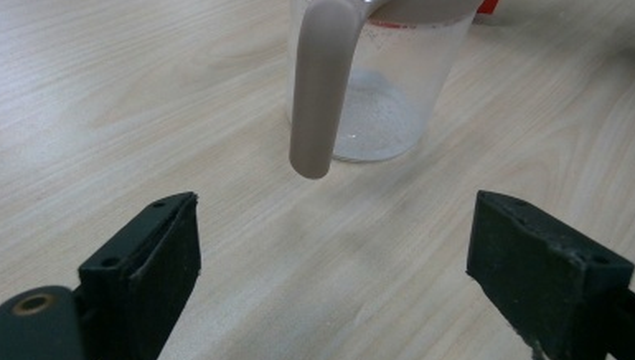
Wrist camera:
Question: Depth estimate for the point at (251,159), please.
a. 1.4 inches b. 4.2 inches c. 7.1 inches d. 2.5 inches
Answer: c

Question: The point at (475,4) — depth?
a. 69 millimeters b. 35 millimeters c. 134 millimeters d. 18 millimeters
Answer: c

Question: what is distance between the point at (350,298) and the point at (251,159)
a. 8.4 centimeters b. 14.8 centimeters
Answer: a

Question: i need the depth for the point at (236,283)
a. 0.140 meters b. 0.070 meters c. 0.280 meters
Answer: a

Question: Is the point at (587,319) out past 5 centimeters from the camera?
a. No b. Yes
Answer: b

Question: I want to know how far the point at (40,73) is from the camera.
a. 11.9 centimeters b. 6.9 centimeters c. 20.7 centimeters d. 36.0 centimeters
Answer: c

